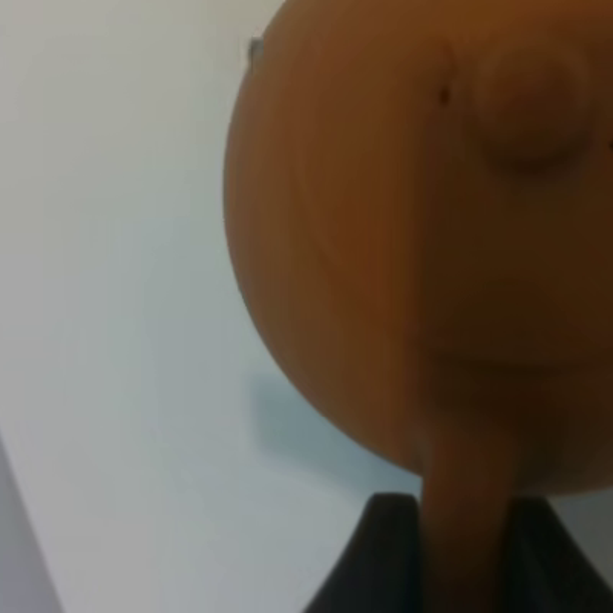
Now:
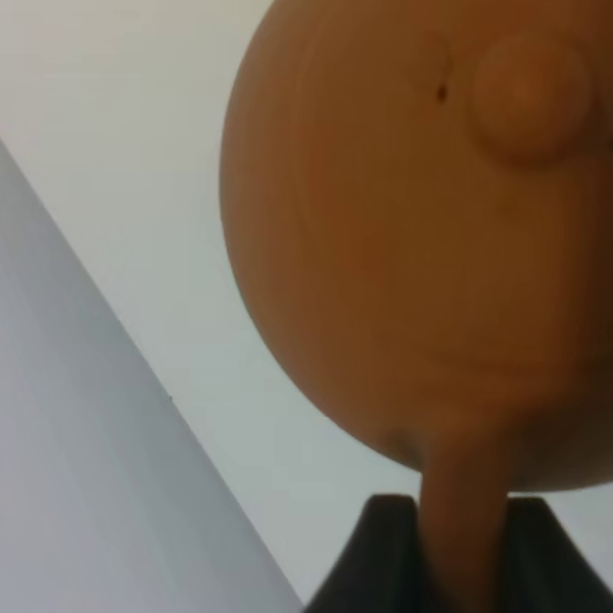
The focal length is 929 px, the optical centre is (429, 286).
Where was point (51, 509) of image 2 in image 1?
out of view
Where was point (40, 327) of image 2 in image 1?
out of view
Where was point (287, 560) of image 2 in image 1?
[36, 503]
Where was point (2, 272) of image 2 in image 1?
out of view
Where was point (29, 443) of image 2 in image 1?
out of view
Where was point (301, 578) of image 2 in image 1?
[46, 525]
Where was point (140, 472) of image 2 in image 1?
out of view
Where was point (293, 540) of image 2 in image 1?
[50, 482]
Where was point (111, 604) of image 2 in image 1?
out of view
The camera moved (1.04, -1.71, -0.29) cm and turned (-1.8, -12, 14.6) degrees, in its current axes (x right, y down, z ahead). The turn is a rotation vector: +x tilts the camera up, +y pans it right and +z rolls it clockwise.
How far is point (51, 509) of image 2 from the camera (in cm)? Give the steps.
Match in image 1: out of view, so can't triangulate
Depth by eye ~ 39.9 cm
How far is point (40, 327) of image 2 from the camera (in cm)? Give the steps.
Match in image 1: out of view, so can't triangulate
Depth by eye ~ 40.3 cm
